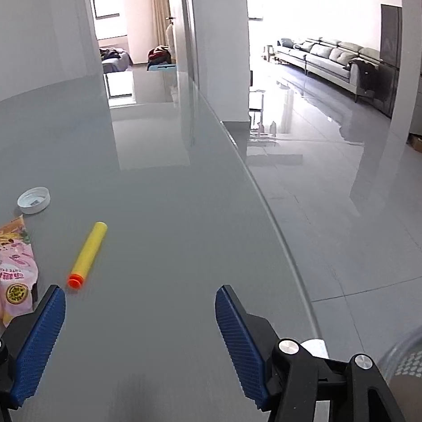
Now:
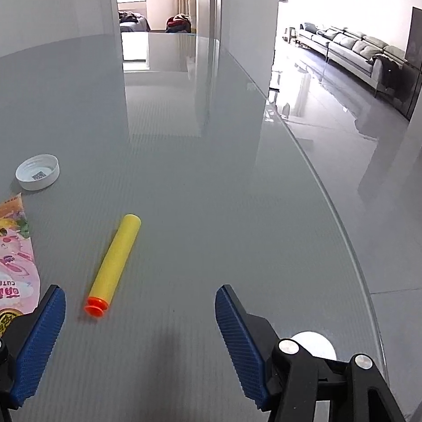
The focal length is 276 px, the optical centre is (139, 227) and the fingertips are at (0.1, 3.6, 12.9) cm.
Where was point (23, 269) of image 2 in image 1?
[26, 262]
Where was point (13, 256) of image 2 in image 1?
[18, 255]
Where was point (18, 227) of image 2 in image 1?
[21, 237]
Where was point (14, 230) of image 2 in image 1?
[18, 240]
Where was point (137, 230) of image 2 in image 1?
[104, 234]
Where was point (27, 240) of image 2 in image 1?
[28, 245]
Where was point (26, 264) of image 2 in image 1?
[28, 259]
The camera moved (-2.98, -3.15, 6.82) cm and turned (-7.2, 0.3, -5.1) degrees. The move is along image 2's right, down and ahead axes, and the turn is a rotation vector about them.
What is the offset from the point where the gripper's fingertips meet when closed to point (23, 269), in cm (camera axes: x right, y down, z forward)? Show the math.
In image 1: (26, 262)
Lens distortion: large, but it has little effect on this depth
Without the rotation = (26, 262) rotated by (7.2, -0.3, 5.1) degrees = (24, 217)
Shift in y = 217 − 269 = -52 px
Pixels from centre = 217 − 227 = -10 px
Depth = (focal length × move down − pixels from centre × move ahead) ÷ shift = (276 × (-3.15) − (-10) × 6.82) ÷ (-52) = (-869.4 − (-68.2)) ÷ (-52) = -801.2 ÷ (-52) = 15.4 cm
Right of the camera ≈ -7.0 cm
Down from the camera ≈ 2.5 cm
From the fingertips = (right, down, depth) − fingertips = (-7.0, 2.5, 15.4) − (0.1, 3.6, 12.9) = (-7.1, -1.1, 2.5) cm
Would closing now pinch that exact spot? no
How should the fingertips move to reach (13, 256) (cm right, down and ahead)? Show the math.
In image 1: (18, 255)
Lens distortion: large, but it has little effect on this depth
Without the rotation = (18, 255) rotated by (7.2, -0.3, 5.1) degrees = (16, 209)
Shift in y = 209 − 256 = -47 px
Pixels from centre = 209 − 227 = -18 px
Depth = (focal length × move down − pixels from centre × move ahead) ÷ shift = (276 × (-3.15) − (-18) × 6.82) ÷ (-47) = (-869.4 − (-122.76)) ÷ (-47) = -746.64 ÷ (-47) = 15.9 cm
Right of the camera ≈ -7.9 cm
Down from the camera ≈ 1.8 cm
From the fingertips = (right, down, depth) − fingertips = (-7.9, 1.8, 15.9) − (0.1, 3.6, 12.9) = (-8.0, -1.8, 3.0) cm
Would closing now pinch that exact spot? no
